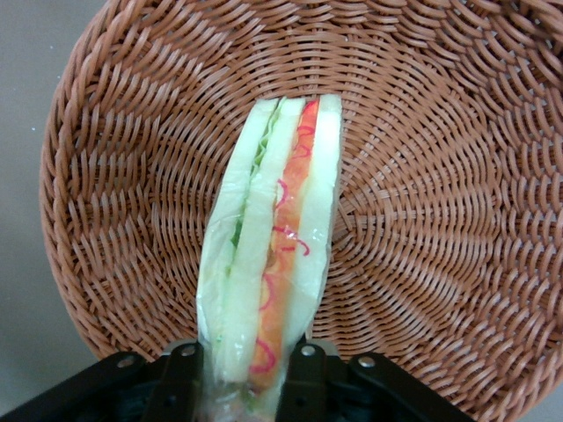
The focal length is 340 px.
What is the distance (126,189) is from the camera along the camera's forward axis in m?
0.21

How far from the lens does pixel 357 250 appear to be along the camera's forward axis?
0.21 meters

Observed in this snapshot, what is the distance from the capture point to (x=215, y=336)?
11.8cm

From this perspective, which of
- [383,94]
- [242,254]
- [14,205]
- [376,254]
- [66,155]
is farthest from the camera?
[14,205]

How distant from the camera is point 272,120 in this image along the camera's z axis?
16.4cm

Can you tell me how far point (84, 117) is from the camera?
0.559ft

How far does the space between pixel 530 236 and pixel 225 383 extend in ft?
0.59

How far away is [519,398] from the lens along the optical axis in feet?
0.58

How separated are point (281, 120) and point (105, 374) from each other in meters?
0.12

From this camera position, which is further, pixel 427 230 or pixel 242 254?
pixel 427 230

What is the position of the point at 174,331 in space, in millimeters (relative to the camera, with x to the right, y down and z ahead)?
(-71, 75, 220)

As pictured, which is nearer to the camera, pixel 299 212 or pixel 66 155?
pixel 299 212

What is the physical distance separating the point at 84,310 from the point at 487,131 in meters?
0.25

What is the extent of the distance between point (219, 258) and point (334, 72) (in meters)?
0.13

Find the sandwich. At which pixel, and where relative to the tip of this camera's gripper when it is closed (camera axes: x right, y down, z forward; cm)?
[274, 255], offset (0.8, -3.7, -3.3)

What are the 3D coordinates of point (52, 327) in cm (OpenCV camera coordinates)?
(-17.4, 8.4, 25.5)

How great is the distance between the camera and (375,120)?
0.643 feet

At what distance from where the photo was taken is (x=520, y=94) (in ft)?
0.57
